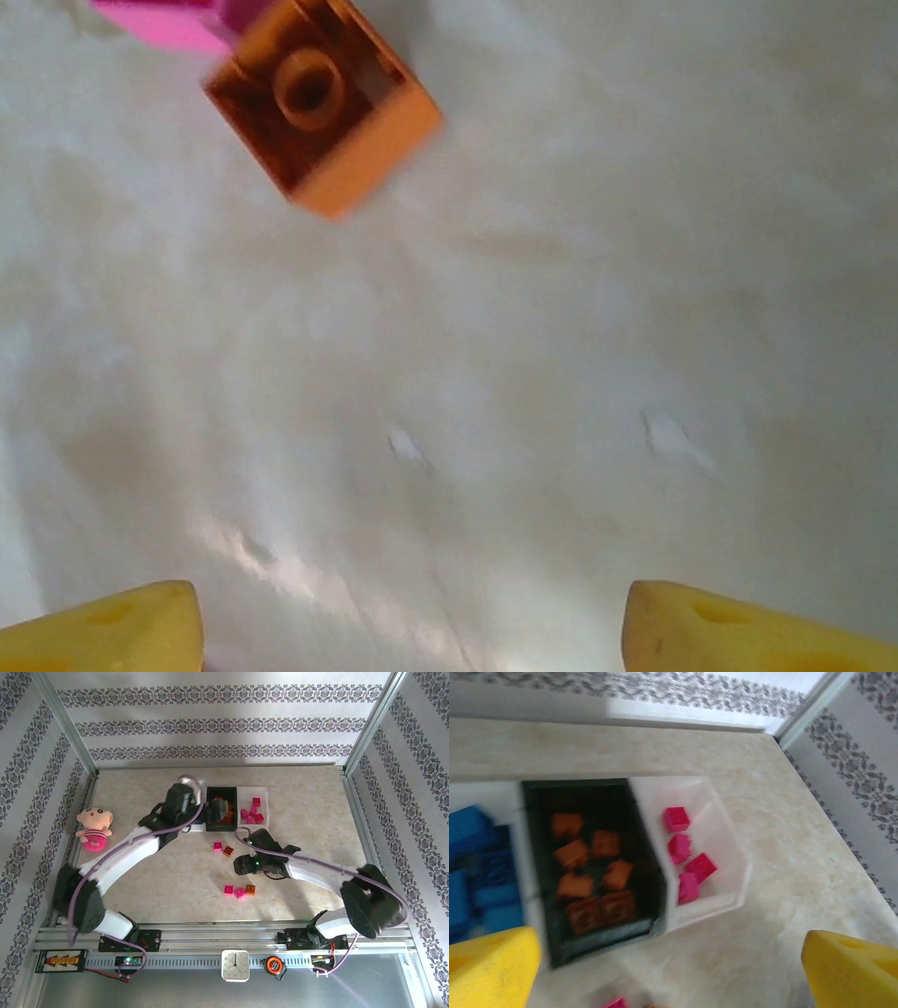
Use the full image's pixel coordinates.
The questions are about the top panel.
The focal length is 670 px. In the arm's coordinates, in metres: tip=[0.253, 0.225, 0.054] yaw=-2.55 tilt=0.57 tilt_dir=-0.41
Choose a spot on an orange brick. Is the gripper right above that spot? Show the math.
Orange brick: pixel (321, 94)
Where the gripper would land: (484, 541)
Gap right in the picture ≈ -0.026 m
Gap up in the picture ≈ 0.086 m
Picture right, in the arm's axes = (cos(yaw), sin(yaw)) = (cos(-2.55), sin(-2.55)) = (-0.830, -0.558)
Picture up, in the arm's axes = (-sin(yaw), cos(yaw)) = (0.558, -0.830)
Move = gap right · picture right + gap up · picture up = -0.026 · (-0.830, -0.558) + 0.086 · (0.558, -0.830) = (0.070, -0.057) m
New position = tip + move = (0.253, 0.225) + (0.070, -0.057) = (0.323, 0.168) m
Distance to move = √(0.070² + (-0.057)²) = 0.090 m
Lined up (within 0.02 m)? 0.090 ≥ 0.02, so no
